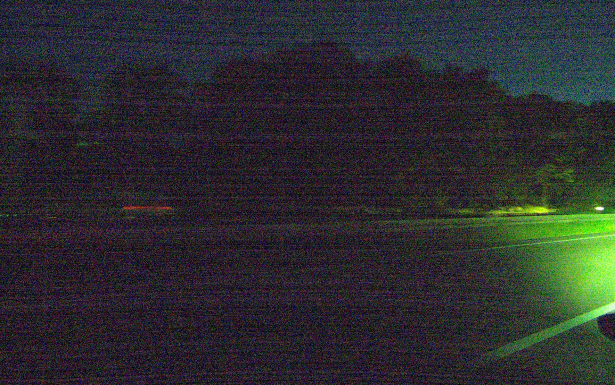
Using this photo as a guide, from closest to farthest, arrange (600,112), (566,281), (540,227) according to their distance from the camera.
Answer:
(566,281)
(540,227)
(600,112)

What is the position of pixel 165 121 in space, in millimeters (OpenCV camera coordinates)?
(-29566, -14418, 64602)

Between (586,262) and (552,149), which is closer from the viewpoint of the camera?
(586,262)

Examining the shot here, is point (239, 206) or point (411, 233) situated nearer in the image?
point (411, 233)

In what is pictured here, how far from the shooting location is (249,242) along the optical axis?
7.22 meters

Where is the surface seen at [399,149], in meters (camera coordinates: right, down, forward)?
(9.35, -4.52, 33.02)

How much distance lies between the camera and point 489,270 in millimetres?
6500

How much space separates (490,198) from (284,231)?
47.4 m

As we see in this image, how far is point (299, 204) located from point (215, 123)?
28142 millimetres

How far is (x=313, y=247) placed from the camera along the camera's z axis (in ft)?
24.9

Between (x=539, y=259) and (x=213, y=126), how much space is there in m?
54.6

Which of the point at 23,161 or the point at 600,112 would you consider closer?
the point at 23,161

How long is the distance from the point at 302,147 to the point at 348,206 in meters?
8.35

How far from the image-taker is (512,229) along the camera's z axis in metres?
11.7

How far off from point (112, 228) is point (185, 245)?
1291 millimetres

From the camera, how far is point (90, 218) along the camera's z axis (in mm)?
5259

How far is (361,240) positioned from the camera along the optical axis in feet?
25.8

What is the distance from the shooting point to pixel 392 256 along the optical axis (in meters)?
7.69

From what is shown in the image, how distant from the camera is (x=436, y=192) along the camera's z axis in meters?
43.0

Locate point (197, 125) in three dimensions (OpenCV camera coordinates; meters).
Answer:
(-18.14, -10.76, 51.06)

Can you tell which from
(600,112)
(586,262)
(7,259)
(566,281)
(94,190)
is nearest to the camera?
(7,259)

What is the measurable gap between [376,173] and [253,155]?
14527mm

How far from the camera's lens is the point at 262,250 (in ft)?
22.6
